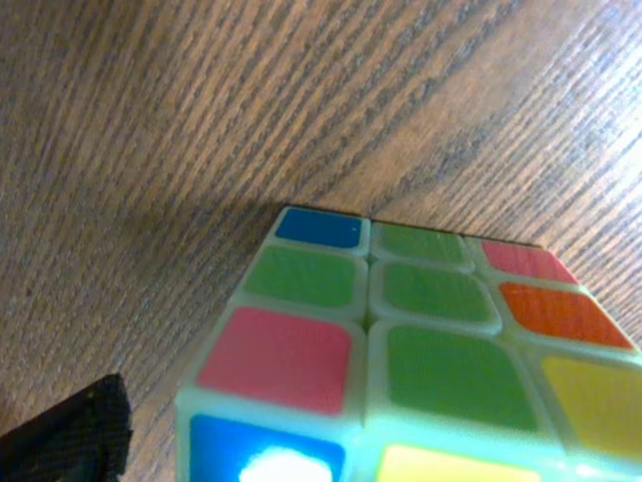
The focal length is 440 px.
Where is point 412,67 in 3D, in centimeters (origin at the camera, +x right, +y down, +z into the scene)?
(1.7, -3.2, 8.1)

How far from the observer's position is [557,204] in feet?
0.285

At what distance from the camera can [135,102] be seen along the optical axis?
8.9 centimetres

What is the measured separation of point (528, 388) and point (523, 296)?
0.081 feet

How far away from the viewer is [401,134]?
0.280ft

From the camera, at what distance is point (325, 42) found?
8.1 cm

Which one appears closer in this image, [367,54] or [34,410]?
[367,54]

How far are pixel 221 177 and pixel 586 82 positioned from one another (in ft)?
0.238

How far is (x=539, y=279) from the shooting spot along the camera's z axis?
77 mm

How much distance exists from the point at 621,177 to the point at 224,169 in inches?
3.12

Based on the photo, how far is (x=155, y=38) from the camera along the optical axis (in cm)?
8.4

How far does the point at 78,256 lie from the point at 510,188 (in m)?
0.100

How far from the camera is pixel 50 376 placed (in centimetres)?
12.3

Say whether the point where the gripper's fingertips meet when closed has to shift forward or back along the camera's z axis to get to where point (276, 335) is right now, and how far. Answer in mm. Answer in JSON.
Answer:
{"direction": "back", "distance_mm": 42}

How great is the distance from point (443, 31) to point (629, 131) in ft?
0.129

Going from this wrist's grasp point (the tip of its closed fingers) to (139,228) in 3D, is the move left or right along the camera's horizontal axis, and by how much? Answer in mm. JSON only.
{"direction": "left", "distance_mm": 41}

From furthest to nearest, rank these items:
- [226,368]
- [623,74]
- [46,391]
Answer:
[46,391]
[623,74]
[226,368]

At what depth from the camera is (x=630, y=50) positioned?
0.075 m

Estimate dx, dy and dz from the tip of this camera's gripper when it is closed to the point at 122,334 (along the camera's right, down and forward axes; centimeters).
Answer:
(-5.1, -1.0, 1.9)

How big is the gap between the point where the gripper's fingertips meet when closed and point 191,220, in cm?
4.8

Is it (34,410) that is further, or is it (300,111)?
(34,410)

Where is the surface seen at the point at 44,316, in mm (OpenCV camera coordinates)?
(-74, 20, 114)

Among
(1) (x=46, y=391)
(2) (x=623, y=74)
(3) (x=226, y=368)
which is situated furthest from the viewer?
(1) (x=46, y=391)

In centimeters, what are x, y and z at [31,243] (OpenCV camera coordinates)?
(-7.2, 0.0, 10.6)

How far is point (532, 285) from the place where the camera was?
7.5cm

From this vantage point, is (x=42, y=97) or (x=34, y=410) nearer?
(x=42, y=97)

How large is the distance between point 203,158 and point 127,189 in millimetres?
20
